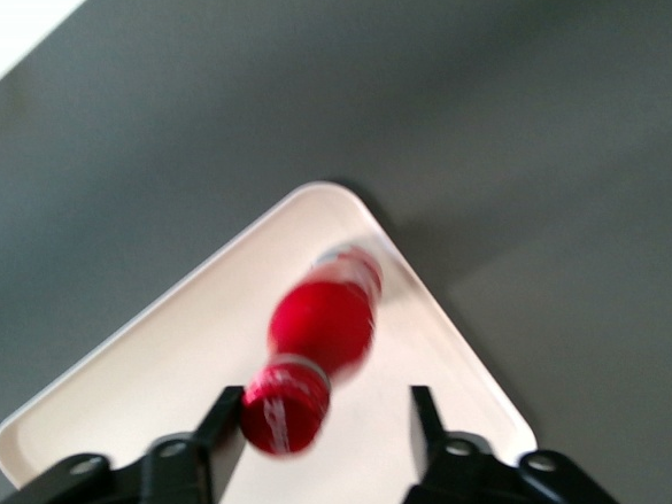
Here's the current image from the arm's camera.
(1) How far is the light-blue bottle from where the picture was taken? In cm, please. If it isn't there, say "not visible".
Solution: not visible
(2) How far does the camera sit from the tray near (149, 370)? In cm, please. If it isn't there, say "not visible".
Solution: 34.7 centimeters.
